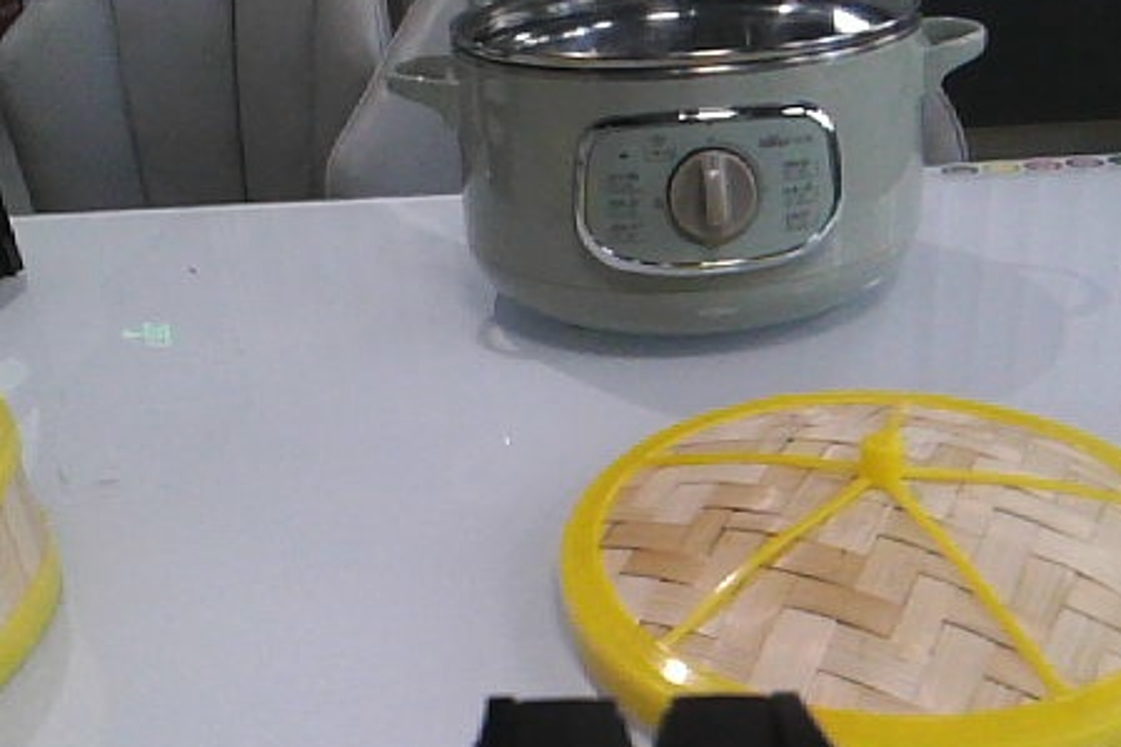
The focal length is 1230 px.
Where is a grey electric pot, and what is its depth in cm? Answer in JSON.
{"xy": [685, 121], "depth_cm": 53.9}
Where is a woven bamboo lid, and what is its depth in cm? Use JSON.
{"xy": [992, 598], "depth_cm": 36.8}
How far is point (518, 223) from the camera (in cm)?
59.6
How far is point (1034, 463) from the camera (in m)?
0.43
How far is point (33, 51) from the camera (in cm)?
139.0
